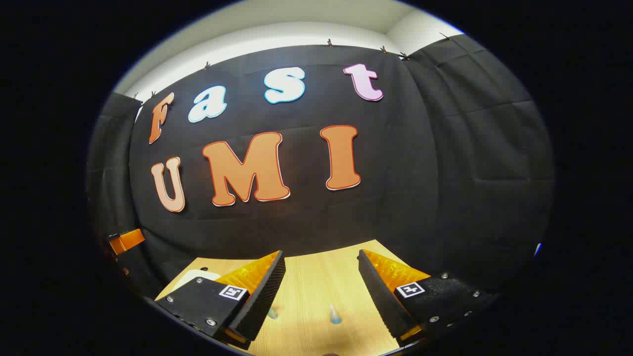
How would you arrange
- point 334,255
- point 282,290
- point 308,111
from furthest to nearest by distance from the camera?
point 334,255 > point 308,111 > point 282,290

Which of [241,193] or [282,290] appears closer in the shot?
[282,290]

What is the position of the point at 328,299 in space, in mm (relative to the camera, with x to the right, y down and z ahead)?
(40, 464, 409)

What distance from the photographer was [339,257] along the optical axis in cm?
68.3

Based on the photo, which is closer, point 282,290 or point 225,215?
point 282,290

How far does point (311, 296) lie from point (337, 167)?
603mm

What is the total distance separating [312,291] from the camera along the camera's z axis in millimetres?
467

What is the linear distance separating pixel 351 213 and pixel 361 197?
0.334 ft

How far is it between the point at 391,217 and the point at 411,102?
71.3 cm

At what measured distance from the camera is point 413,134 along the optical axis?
0.660 meters

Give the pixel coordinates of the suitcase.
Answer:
(201,276)

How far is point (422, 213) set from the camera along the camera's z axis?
0.675m

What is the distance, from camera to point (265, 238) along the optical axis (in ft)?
2.302

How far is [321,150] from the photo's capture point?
65.0 centimetres

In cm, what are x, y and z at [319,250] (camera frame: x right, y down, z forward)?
(1.4, 40.2, 76.2)

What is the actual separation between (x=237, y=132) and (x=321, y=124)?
360mm

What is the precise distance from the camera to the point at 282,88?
58.2cm

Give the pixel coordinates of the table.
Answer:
(316, 277)

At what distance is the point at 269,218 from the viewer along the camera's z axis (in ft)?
2.232
